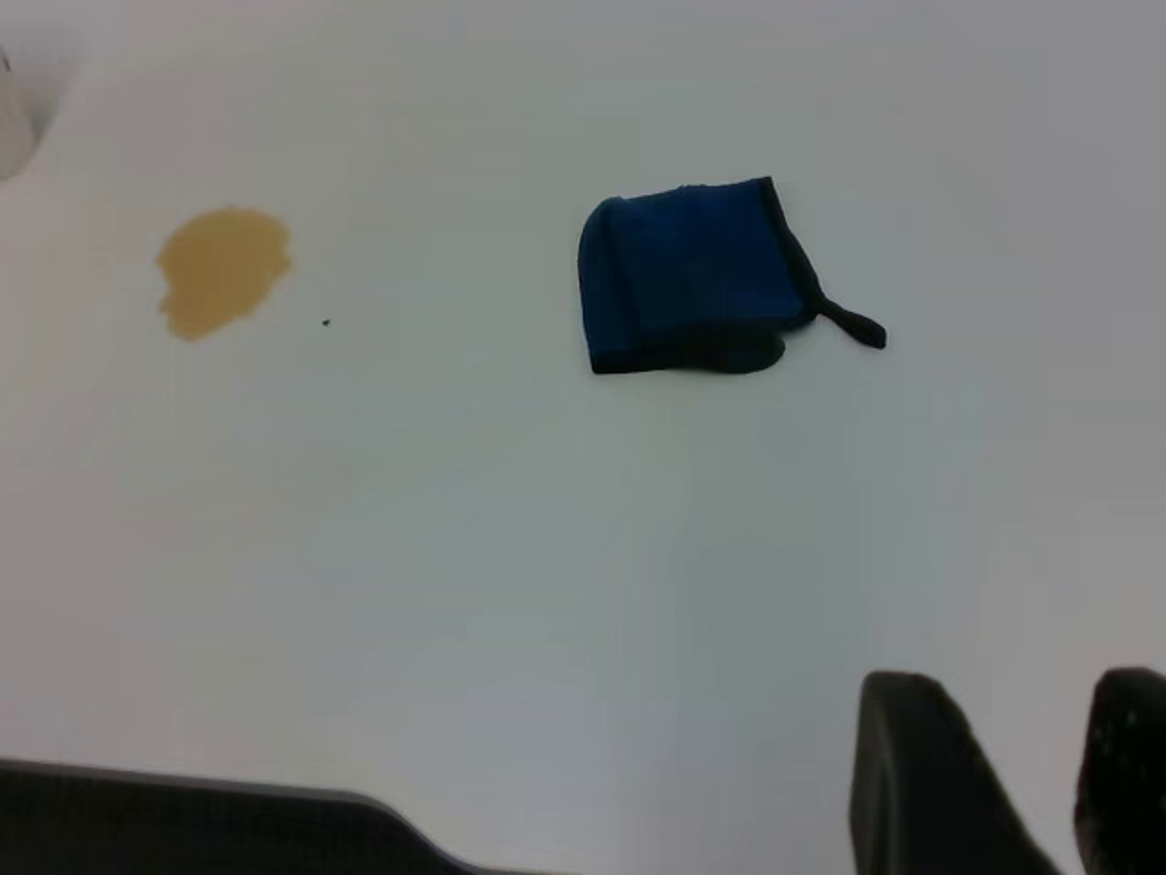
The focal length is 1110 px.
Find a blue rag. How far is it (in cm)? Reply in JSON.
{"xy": [689, 279], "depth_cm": 59.6}
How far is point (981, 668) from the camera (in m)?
0.493
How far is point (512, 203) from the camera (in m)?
0.645
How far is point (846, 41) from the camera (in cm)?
72.1
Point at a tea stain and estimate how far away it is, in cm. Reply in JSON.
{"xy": [221, 268], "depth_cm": 61.8}
